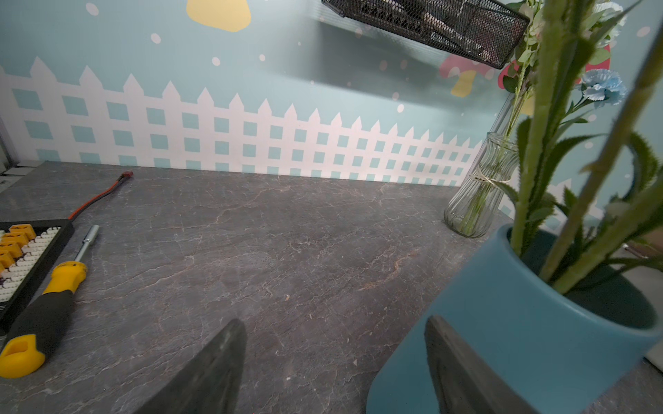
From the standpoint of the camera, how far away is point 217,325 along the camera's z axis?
0.262 m

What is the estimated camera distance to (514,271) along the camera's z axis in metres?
0.114

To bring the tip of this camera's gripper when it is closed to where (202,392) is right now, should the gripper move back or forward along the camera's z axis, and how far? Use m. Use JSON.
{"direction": "back", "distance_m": 0.028}

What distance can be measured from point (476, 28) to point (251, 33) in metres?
0.425

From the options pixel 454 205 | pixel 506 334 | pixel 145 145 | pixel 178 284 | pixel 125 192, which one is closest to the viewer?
pixel 506 334

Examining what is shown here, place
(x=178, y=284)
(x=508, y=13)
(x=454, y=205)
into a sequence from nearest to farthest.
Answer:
(x=178, y=284), (x=508, y=13), (x=454, y=205)

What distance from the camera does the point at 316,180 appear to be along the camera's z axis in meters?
0.605

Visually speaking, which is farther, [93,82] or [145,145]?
[145,145]

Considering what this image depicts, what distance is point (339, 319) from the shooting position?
0.999ft

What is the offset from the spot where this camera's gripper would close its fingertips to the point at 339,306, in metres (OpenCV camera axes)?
(0.007, 0.087, 0.226)

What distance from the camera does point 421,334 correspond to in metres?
0.178

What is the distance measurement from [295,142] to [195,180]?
0.242 metres

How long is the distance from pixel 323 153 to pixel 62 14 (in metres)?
0.507

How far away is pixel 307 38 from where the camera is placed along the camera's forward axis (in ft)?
1.614

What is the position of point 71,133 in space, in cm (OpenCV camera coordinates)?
(-50.0, -12.0, 44.0)

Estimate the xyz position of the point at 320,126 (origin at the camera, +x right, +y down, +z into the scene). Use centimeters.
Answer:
(-3.6, -18.0, 59.6)

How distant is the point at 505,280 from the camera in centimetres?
11.8

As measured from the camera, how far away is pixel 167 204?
401 mm

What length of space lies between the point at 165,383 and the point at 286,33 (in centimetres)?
54.8

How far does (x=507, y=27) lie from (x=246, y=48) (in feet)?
1.673

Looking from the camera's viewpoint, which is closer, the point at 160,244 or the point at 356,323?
the point at 356,323

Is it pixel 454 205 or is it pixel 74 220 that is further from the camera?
pixel 454 205

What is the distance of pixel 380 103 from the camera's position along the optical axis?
622mm

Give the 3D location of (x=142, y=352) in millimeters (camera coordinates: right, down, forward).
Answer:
(-189, 140, 227)

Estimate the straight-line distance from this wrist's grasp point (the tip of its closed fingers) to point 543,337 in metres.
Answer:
0.093

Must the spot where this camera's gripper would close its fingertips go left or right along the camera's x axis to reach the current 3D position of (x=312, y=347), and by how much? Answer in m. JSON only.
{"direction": "left", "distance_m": 0.026}

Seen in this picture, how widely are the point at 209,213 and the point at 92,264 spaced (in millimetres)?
156
